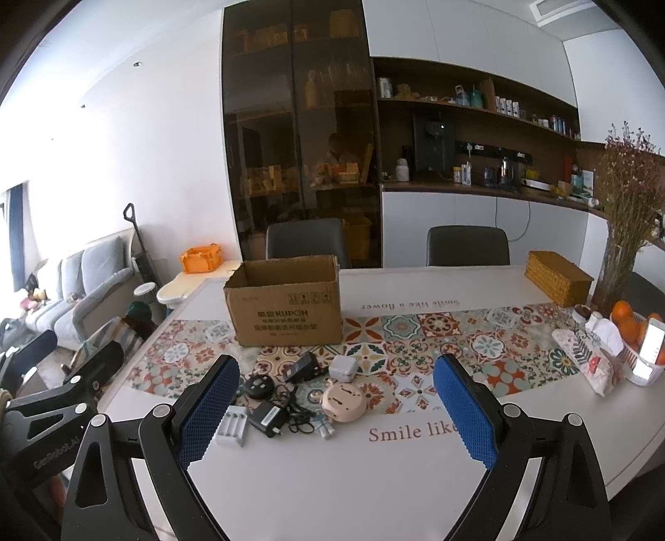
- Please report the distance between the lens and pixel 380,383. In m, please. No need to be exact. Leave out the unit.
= 0.43
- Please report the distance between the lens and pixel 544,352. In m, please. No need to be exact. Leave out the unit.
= 0.42
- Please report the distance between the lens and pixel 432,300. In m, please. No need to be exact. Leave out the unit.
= 0.67
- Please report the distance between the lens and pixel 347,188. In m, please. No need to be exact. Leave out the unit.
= 1.36
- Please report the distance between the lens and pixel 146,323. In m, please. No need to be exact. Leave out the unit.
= 0.64
